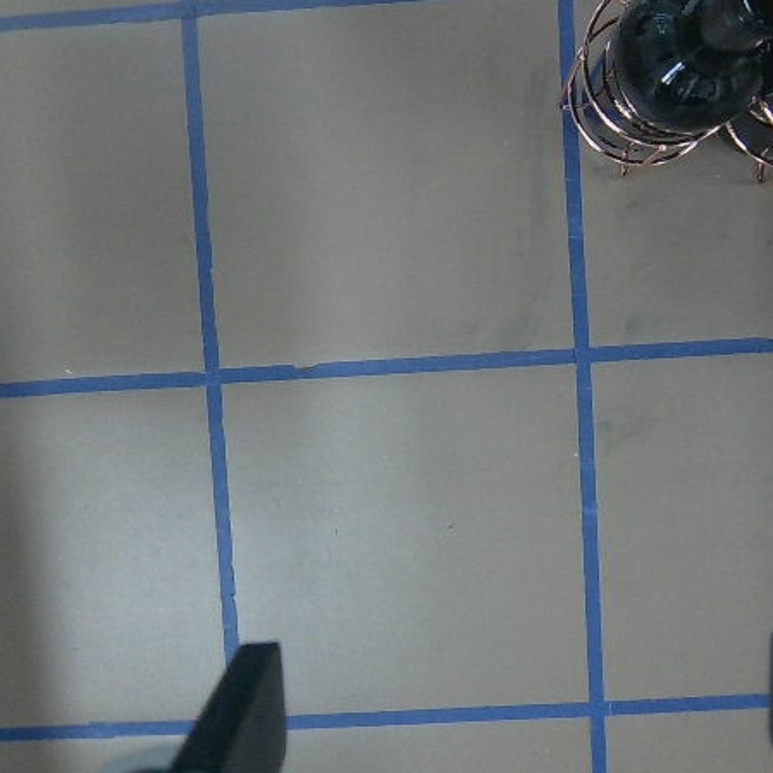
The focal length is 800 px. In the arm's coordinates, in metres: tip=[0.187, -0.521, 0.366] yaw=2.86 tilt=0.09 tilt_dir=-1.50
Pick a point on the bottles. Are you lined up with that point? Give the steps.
Bottles: pixel (684, 50)
Where the gripper would land: (499, 443)
Gap right in the image ≈ 0.078 m
Gap up in the image ≈ 0.187 m
Image right, in the arm's axes = (cos(yaw), sin(yaw)) = (cos(2.86), sin(2.86)) = (-0.961, 0.278)
Image up, in the arm's axes = (-sin(yaw), cos(yaw)) = (-0.278, -0.961)
Move = gap right × image right + gap up × image up = 0.078 × (-0.961, 0.278) + 0.187 × (-0.278, -0.961) = (-0.127, -0.158) m
New position = tip + move = (0.187, -0.521) + (-0.127, -0.158) = (0.060, -0.679) m
Length of the move = √((-0.127)² + (-0.158)²) = 0.203 m
Lined up (within 0.02 m)? 0.203 ≥ 0.02, so no
